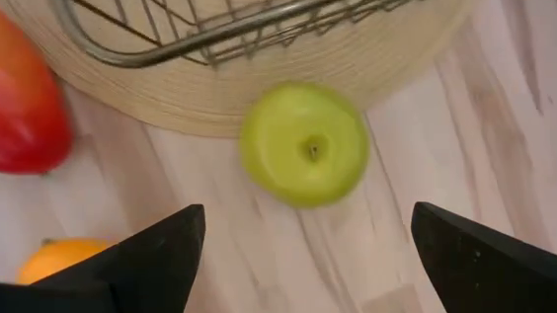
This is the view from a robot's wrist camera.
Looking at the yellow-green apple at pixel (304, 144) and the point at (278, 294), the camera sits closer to the yellow-green apple at pixel (304, 144).
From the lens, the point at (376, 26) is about 22.2 centimetres away.
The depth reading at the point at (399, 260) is 22.9 centimetres.
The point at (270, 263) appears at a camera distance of 22.2 centimetres.
